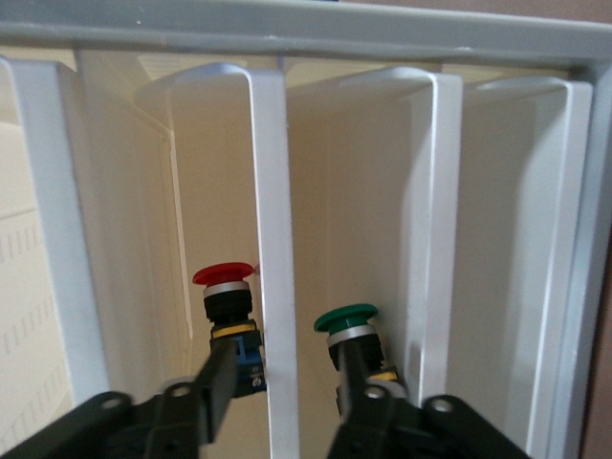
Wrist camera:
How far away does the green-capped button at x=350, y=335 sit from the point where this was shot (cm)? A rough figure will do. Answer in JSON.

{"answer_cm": 20}

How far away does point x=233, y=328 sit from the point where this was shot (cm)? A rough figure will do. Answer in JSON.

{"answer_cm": 19}

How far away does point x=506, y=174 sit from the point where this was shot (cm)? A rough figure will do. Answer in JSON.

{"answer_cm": 19}

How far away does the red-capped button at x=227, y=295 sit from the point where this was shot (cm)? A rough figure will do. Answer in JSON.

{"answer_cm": 20}

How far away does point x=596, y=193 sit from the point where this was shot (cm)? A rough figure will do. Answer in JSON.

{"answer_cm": 16}

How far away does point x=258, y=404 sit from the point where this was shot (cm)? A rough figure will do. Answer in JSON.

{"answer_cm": 22}

